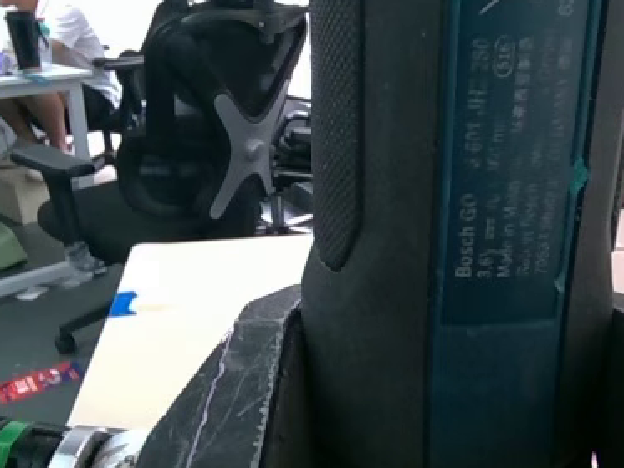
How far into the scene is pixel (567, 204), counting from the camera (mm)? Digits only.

62

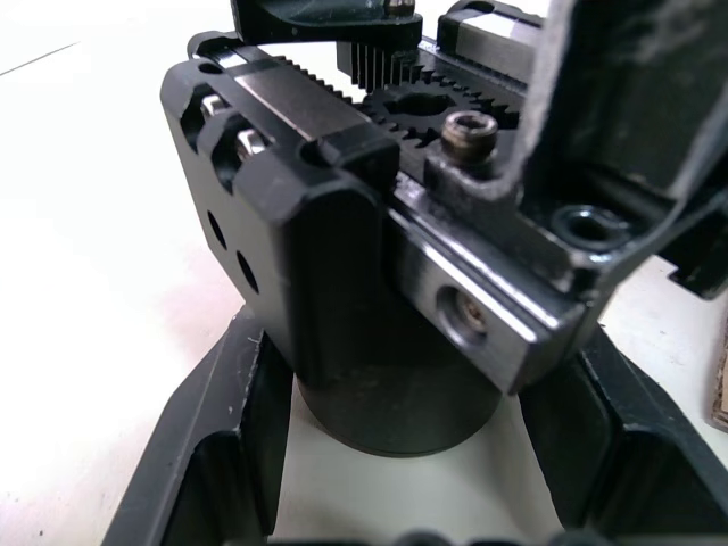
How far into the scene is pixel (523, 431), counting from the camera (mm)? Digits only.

91

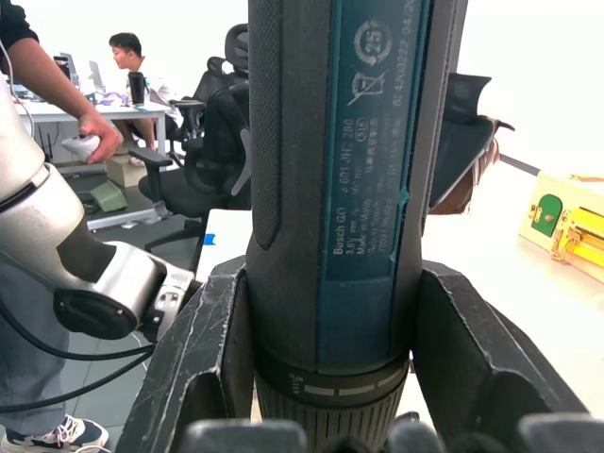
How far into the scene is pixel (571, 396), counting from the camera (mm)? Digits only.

55

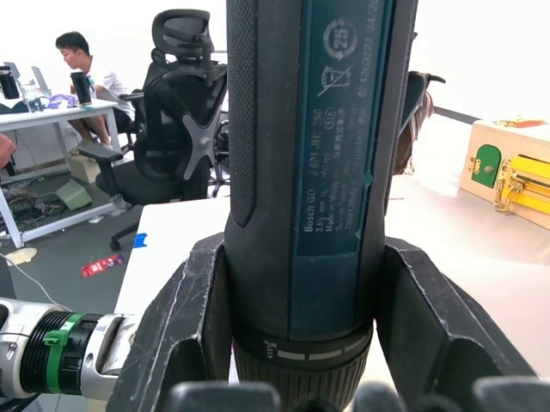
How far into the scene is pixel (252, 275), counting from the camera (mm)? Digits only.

73

